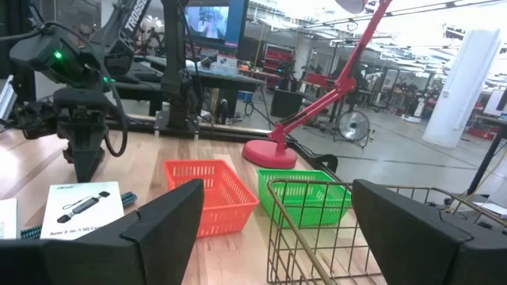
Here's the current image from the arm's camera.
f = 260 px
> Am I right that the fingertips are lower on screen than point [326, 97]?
Yes.
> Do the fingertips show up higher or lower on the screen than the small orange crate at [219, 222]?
Higher.
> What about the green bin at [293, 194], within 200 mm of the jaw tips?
No.
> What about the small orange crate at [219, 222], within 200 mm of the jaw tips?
No.
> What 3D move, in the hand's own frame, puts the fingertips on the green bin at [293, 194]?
Right: 63 mm, down: 206 mm, forward: 331 mm.
